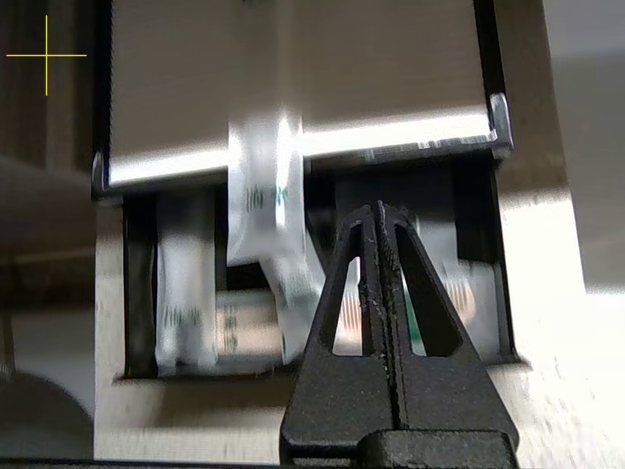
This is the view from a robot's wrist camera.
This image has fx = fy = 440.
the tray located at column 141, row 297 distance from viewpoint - 26 centimetres.
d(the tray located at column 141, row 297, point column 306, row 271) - 10 centimetres.
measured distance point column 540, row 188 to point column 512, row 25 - 11 centimetres.
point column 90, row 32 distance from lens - 30 centimetres.
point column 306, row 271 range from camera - 24 centimetres.
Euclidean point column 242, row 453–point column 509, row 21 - 32 centimetres.
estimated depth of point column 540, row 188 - 25 centimetres.
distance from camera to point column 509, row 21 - 27 centimetres.
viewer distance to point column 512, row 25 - 27 centimetres.
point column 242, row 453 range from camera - 27 centimetres.
